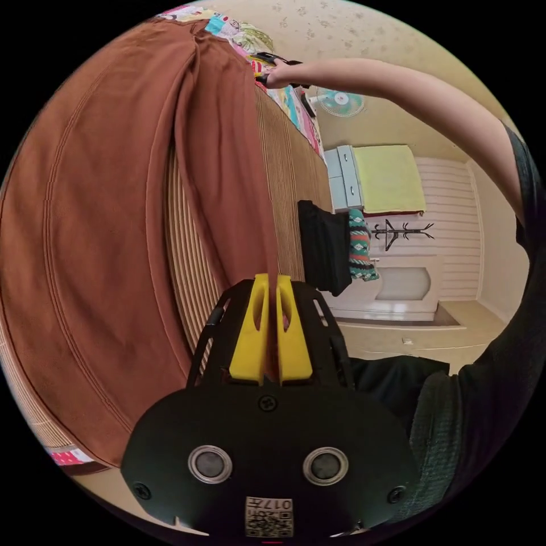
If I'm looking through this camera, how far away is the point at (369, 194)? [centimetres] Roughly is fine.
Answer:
That's 170 cm.
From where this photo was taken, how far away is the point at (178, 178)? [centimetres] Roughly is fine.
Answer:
17 cm, roughly.
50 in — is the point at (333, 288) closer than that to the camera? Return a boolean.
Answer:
true
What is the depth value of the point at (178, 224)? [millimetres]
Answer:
It's roughly 177 mm from the lens.
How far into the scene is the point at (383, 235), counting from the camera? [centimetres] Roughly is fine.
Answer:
Depth: 196 cm.
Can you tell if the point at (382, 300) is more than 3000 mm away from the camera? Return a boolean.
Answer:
false
